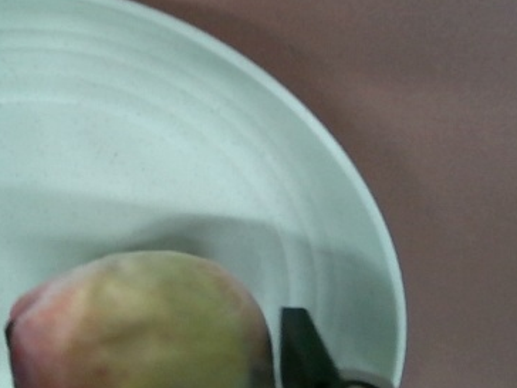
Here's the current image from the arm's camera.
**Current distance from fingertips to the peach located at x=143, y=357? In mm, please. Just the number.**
29

